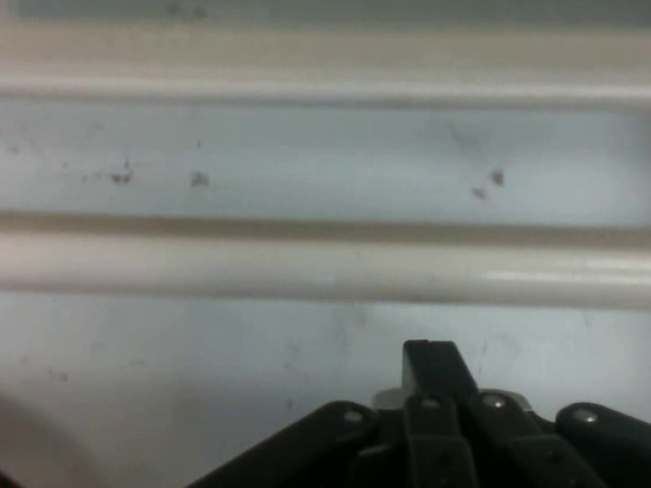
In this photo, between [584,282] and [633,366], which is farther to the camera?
[633,366]

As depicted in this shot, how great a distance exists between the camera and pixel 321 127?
1.087ft

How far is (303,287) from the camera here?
164 mm

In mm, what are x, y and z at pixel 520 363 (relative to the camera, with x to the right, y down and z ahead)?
(81, 50, 298)

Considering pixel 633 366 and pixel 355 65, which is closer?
pixel 355 65

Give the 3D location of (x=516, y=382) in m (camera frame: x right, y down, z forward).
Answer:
(0.079, 0.057, 0.296)

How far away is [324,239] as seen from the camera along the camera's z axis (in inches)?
6.46

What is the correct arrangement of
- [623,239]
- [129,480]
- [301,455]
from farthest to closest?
[129,480] > [623,239] > [301,455]

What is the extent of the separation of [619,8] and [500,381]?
197 millimetres

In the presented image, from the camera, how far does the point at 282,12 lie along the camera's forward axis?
362 millimetres

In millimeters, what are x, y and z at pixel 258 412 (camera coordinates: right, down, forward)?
(-28, 70, 294)

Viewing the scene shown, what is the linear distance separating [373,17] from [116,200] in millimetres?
156

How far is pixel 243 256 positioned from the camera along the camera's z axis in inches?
6.41

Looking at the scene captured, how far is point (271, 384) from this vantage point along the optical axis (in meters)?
0.30

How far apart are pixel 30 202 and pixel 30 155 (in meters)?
0.02

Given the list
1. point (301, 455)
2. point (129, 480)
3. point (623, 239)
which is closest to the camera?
point (301, 455)

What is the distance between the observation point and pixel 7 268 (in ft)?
0.54

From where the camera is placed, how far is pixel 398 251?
16.3cm

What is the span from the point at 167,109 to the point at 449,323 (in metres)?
0.16

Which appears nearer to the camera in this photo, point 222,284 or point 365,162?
point 222,284

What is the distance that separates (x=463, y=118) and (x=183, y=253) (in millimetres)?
203

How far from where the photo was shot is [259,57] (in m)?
0.15

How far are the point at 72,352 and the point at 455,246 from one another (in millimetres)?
196
